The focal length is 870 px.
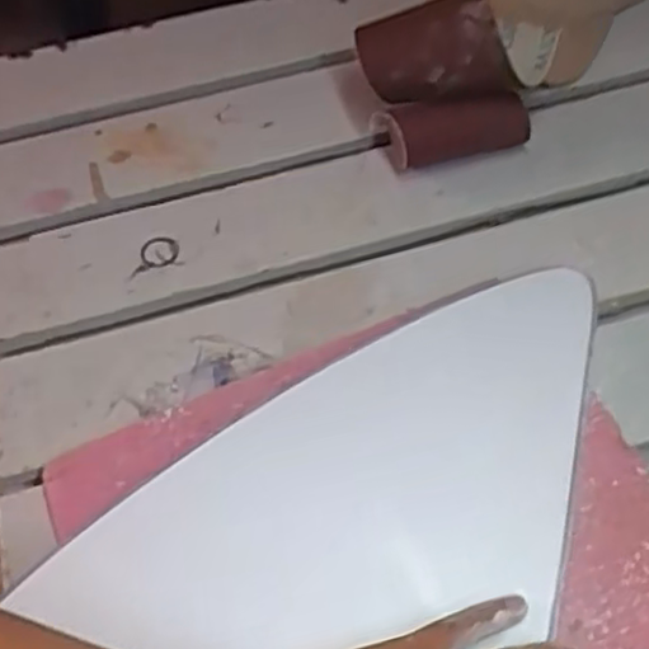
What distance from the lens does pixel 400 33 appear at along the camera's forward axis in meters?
0.629

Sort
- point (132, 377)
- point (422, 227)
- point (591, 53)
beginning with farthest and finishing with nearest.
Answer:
point (591, 53), point (422, 227), point (132, 377)

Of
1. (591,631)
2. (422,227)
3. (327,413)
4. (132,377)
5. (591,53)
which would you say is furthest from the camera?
(591,53)

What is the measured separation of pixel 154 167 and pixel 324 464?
0.959 feet

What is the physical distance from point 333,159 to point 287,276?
0.116 meters

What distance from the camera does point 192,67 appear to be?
79.3 cm

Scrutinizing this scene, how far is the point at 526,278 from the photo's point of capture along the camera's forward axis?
1.864 feet

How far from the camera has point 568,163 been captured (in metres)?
0.662

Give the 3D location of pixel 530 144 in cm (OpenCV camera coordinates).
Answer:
(15.8, -13.8, 66.5)

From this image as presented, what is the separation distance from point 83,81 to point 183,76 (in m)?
0.089

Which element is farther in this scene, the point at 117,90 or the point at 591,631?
the point at 117,90

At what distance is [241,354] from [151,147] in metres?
0.207

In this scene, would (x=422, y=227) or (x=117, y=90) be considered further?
(x=117, y=90)

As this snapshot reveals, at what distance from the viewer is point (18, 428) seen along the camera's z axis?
0.566 meters

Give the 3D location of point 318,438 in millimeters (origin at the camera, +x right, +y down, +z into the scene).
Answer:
(-4, 70, 528)

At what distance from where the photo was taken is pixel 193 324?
2.004 feet

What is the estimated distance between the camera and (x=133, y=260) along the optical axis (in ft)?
2.073

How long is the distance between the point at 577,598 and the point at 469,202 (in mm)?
302

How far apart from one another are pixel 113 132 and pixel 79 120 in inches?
1.79

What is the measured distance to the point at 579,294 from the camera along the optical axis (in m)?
0.564

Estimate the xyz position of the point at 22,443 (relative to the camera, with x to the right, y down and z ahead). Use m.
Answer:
(-0.193, 0.076, 0.559)

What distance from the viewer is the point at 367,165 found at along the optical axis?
2.253ft

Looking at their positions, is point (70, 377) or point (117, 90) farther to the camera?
point (117, 90)
